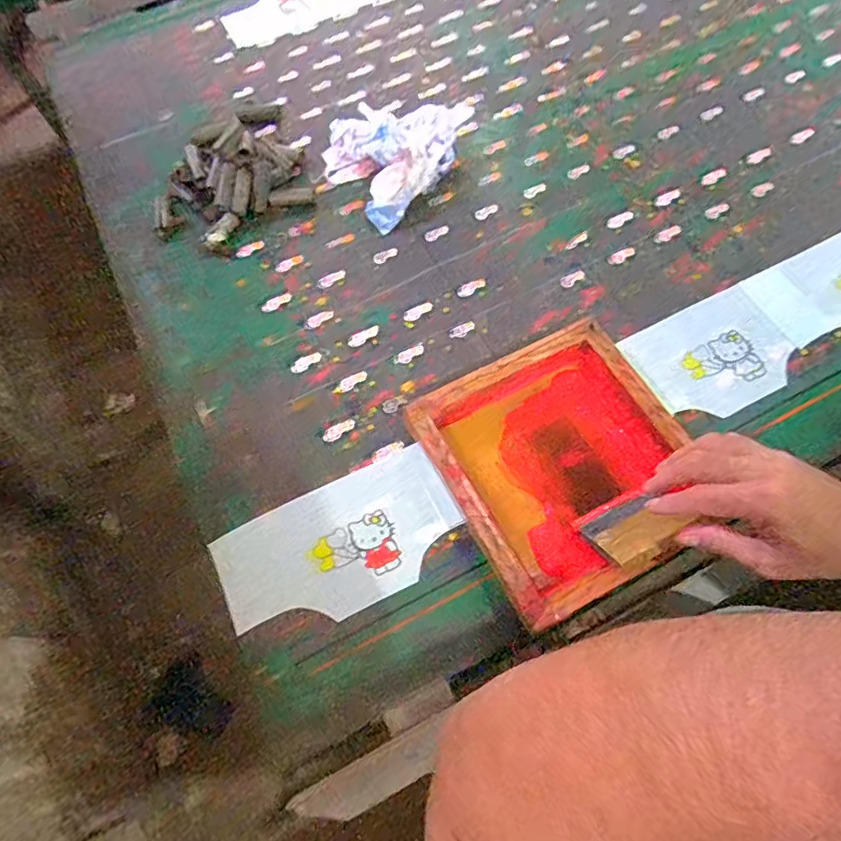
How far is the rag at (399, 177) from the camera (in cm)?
75.9
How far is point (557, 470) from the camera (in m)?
0.54
